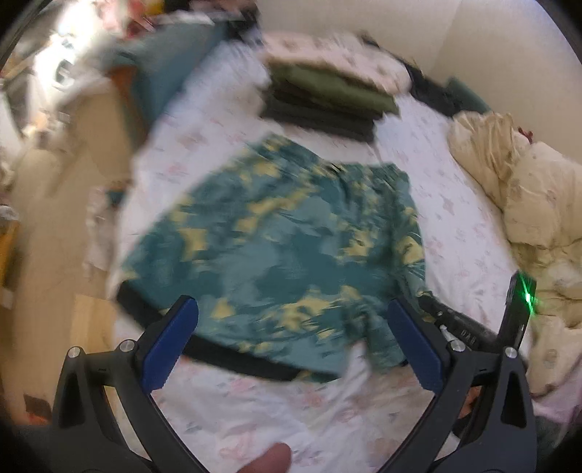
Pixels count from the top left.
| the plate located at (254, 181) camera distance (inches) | Not found |
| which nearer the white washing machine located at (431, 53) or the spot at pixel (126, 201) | Not in this picture |
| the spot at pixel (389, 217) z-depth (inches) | 14.7 |
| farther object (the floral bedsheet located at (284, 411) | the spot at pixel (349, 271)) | spot at pixel (349, 271) |
